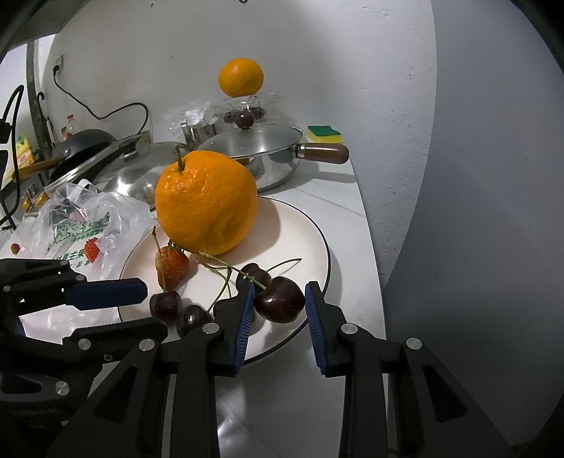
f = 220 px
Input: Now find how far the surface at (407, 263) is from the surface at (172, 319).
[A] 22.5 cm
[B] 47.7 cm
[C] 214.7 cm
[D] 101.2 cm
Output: [B] 47.7 cm
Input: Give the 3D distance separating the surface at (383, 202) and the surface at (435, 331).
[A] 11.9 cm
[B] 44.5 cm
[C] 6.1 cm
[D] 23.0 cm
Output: [B] 44.5 cm
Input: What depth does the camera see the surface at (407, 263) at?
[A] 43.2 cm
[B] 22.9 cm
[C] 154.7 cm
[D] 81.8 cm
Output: [A] 43.2 cm
